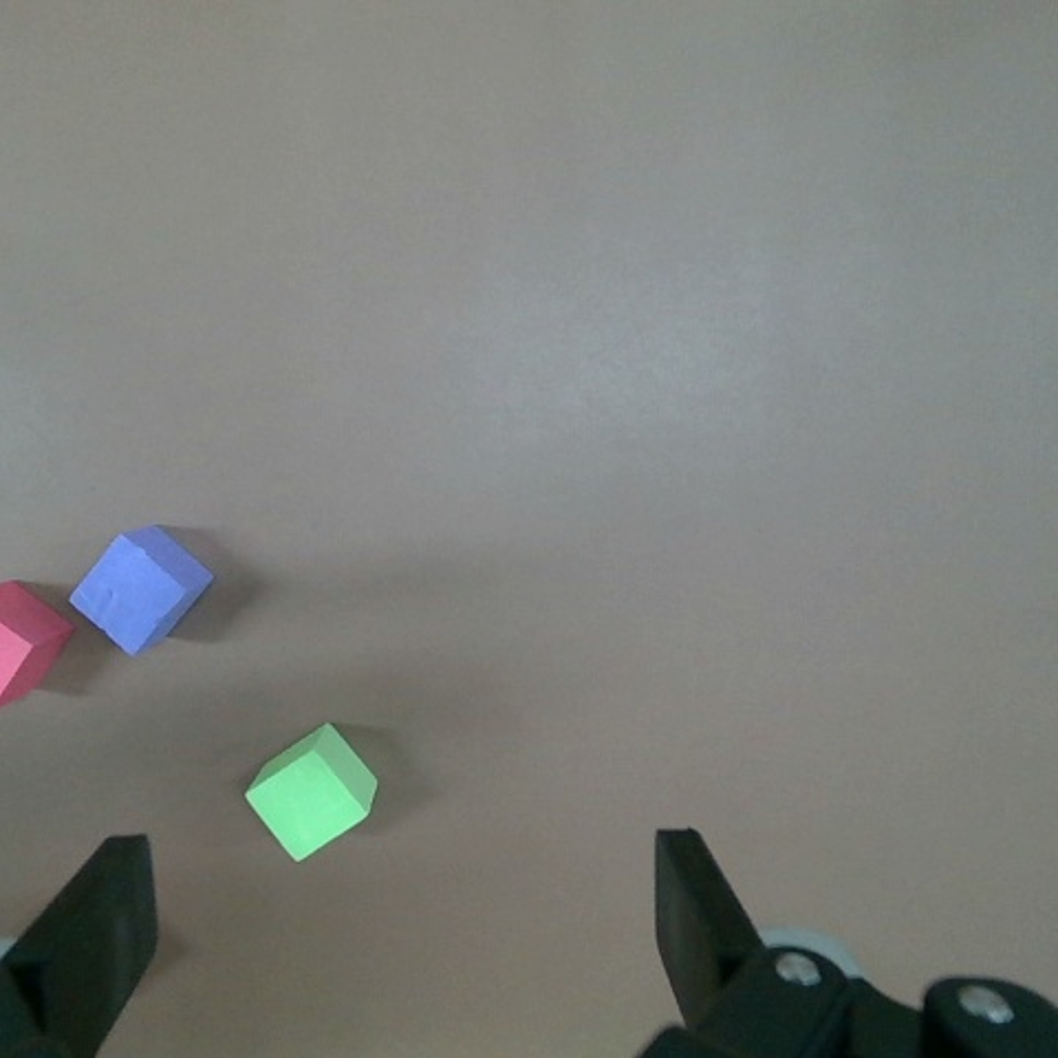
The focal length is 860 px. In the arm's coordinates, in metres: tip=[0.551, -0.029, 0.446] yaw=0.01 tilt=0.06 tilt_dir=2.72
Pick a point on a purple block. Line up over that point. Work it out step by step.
Purple block: pixel (142, 585)
Going straight down, the gripper lands at: (479, 559)
Error right in the image ≈ -0.220 m
Error up in the image ≈ -0.008 m
Image right, in the arm's axes = (cos(yaw), sin(yaw)) = (cos(0.01), sin(0.01)) = (1.000, 0.010)
Image up, in the arm's axes = (-sin(yaw), cos(yaw)) = (-0.010, 1.000)
Move = error right * image right + error up * image up = -0.220 * (1.000, 0.010) + (-0.008) * (-0.010, 1.000) = (-0.220, -0.010) m
Goal = tip + move = (0.551, -0.029) + (-0.220, -0.010) = (0.331, -0.039) m
Distance to move = sqrt((-0.220)^2 + (-0.010)^2) = 0.220 m
Lined up before the move (within 0.02 m)? 0.220 >= 0.02, so no
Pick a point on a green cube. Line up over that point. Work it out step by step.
Green cube: pixel (314, 792)
Going straight down, the gripper lands at: (479, 559)
Error right in the image ≈ -0.110 m
Error up in the image ≈ -0.149 m
Image right, in the arm's axes = (cos(yaw), sin(yaw)) = (cos(0.01), sin(0.01)) = (1.000, 0.010)
Image up, in the arm's axes = (-sin(yaw), cos(yaw)) = (-0.010, 1.000)
Move = error right * image right + error up * image up = -0.110 * (1.000, 0.010) + (-0.149) * (-0.010, 1.000) = (-0.109, -0.150) m
Goal = tip + move = (0.551, -0.029) + (-0.109, -0.150) = (0.442, -0.179) m
Distance to move = sqrt((-0.109)^2 + (-0.150)^2) = 0.185 m
Lined up before the move (within 0.02 m)? 0.185 >= 0.02, so no
